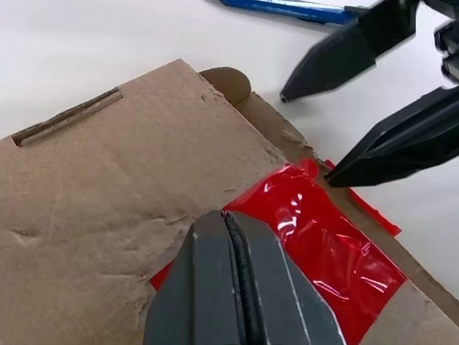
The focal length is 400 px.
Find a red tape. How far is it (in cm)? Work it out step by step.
Location: (321, 245)
Edges: (264, 179), (380, 310)
Size in the image = sqrt((380 - 264)**2 + (310 - 179)**2) = 175 px
True size ~ 4.7 cm
Depth = focal length * true size / size in the image = 400 * 4.7 / 175 = 10.7 cm
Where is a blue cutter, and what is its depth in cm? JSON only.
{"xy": [280, 4], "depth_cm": 22.2}
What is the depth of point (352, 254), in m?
0.107
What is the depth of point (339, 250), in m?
0.107
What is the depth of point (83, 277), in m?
0.092
